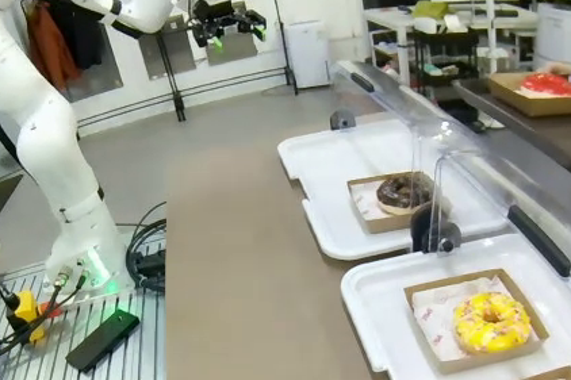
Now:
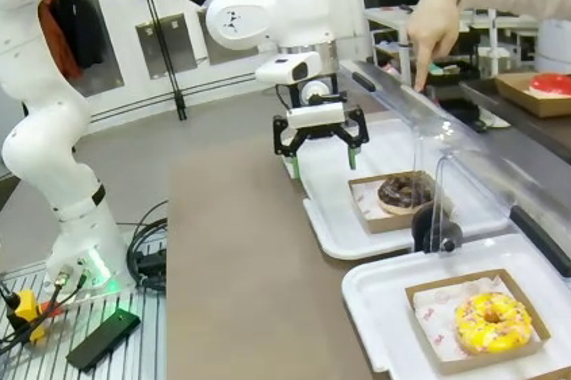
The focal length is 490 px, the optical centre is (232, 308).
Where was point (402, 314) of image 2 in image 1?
[401, 314]
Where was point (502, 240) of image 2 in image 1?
[501, 239]
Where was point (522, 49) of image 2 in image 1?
[521, 49]
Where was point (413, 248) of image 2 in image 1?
[412, 248]
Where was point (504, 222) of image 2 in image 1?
[502, 222]
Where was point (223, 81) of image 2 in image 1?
[222, 82]
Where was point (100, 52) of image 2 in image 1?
[99, 53]
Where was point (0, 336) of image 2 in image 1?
[0, 336]
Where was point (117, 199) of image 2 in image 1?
[116, 200]
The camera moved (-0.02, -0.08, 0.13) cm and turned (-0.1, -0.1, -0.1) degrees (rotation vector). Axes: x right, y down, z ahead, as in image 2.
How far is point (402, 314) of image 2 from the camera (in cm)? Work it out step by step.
Same point in image 1: (401, 314)
Lens distortion: too large to triangulate
Depth by eye: about 58.1 cm
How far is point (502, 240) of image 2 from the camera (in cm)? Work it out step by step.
Same point in image 1: (501, 239)
Lens distortion: too large to triangulate
Depth by eye: about 62.7 cm
